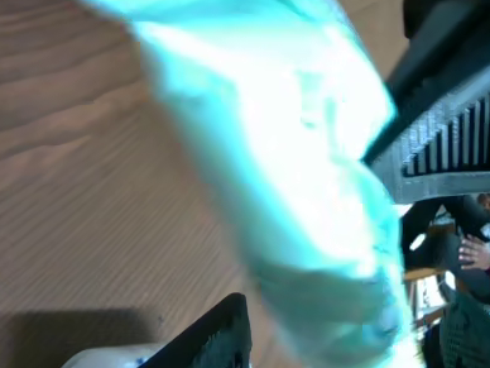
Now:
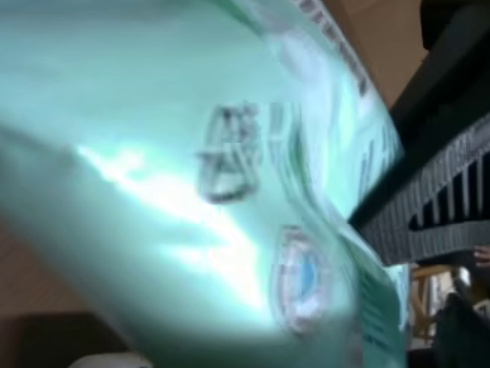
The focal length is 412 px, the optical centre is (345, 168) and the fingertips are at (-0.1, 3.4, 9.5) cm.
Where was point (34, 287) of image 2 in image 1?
[31, 285]
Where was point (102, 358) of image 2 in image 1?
[99, 352]
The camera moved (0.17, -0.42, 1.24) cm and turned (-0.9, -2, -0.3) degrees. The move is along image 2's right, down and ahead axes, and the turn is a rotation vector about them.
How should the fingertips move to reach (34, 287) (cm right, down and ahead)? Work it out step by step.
In image 1: (31, 285)
Lens distortion: small
With the camera's turn undone = (31, 285) rotated by (0.9, 2, 0.3) degrees = (54, 274)
Parallax in x = 54 − 34 = 20 px
Pixels from centre = 54 − 345 = -291 px
Depth = (focal length × move right − pixels from centre × move ahead) / parallax = (412 × 0.17 − (-291) × 1.24) / 20 = (70.04 − (-360.84)) / 20 = 430.88 / 20 = 21.5 cm
Right of the camera ≈ -16.5 cm
Down from the camera ≈ 6.3 cm
From the fingertips = (right, down, depth) − fingertips = (-16.5, 6.3, 21.5) − (-0.1, 3.4, 9.5) = (-16.4, 2.9, 12.0) cm
Between the fingers? no
